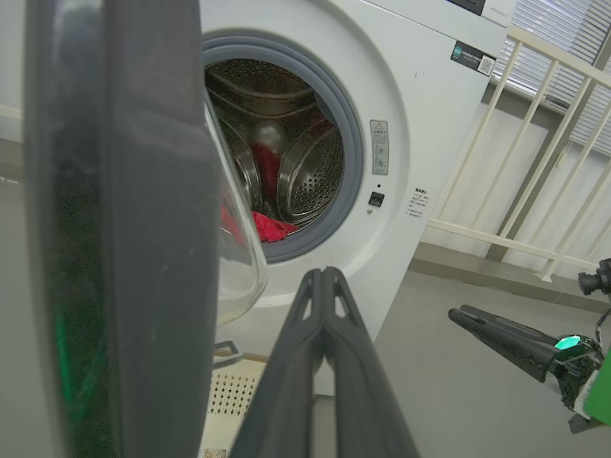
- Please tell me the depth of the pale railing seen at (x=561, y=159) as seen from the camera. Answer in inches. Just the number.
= 52.3
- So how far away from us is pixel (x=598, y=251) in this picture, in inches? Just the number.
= 59.7
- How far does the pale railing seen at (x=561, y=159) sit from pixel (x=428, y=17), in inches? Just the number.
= 54.8
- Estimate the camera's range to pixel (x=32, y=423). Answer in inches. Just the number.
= 20.0
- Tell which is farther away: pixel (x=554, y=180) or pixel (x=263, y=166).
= pixel (x=554, y=180)
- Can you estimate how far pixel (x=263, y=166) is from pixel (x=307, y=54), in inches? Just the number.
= 14.9
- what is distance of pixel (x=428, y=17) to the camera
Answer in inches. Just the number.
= 15.4
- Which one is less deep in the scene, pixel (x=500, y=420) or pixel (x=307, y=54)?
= pixel (x=307, y=54)
